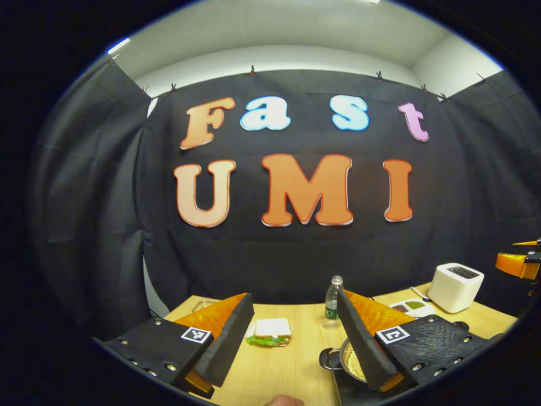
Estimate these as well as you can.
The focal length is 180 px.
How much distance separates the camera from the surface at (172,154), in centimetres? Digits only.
74.2
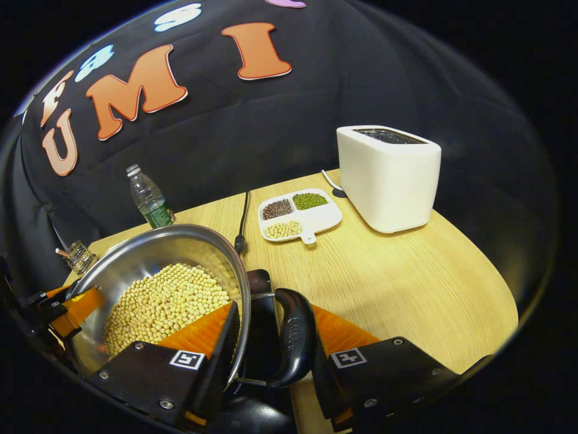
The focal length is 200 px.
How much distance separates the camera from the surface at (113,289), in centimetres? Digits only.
16.9
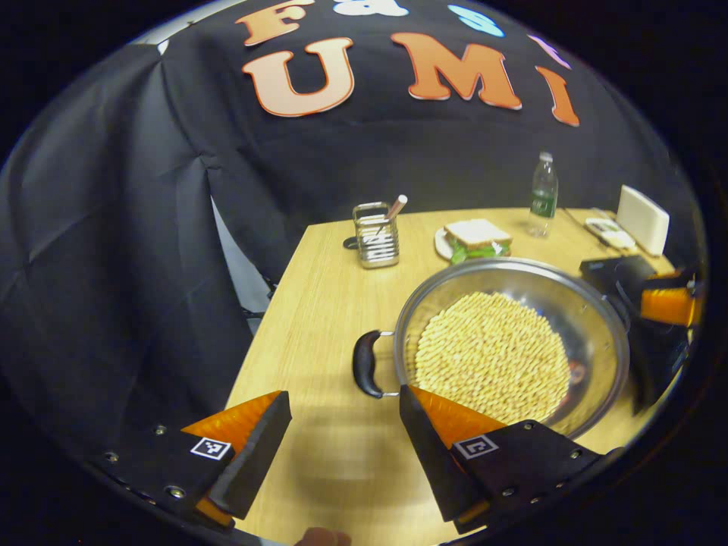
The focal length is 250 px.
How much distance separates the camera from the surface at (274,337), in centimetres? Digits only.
27.9
